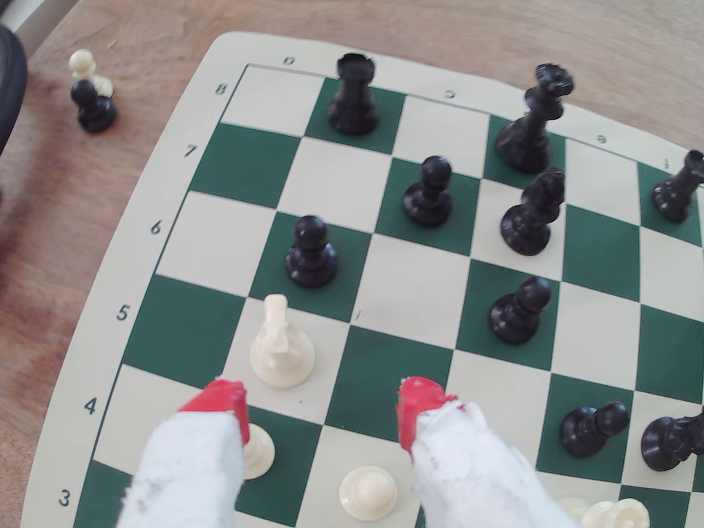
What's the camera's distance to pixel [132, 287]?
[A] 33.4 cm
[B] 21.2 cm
B
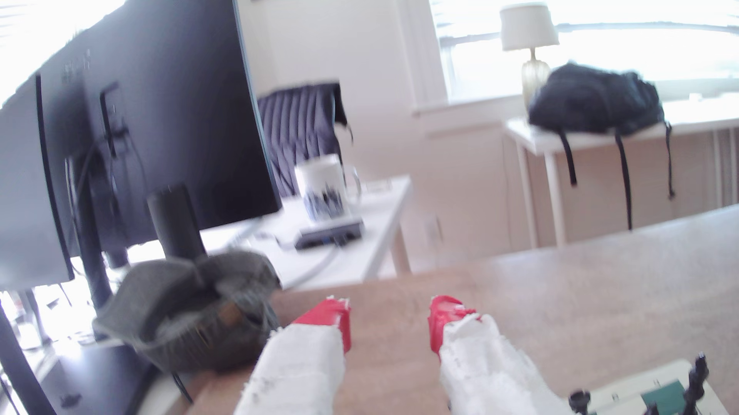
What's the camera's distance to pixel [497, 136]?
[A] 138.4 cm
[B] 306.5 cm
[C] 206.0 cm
C
